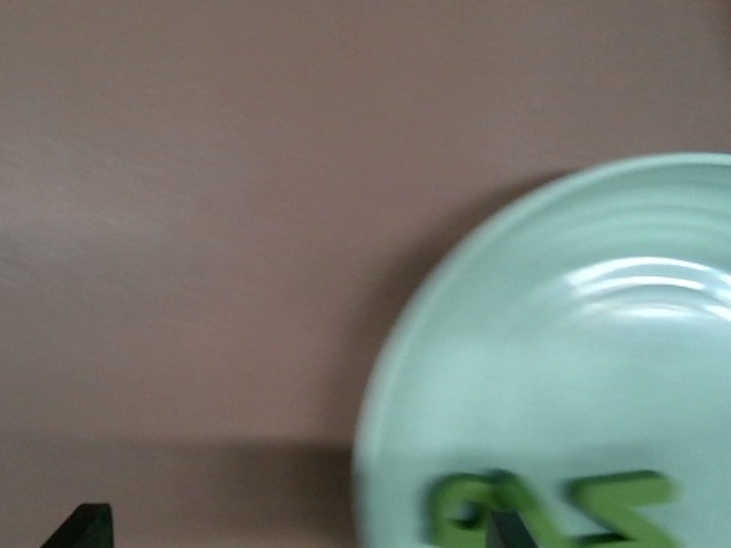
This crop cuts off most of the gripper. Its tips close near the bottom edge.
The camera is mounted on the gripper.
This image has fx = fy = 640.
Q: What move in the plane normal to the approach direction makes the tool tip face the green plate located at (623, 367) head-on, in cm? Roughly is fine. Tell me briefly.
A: Just 11 centimeters right and 4 centimeters up.
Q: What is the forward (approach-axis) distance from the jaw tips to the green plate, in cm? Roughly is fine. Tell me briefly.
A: About 5 centimeters along the axis.
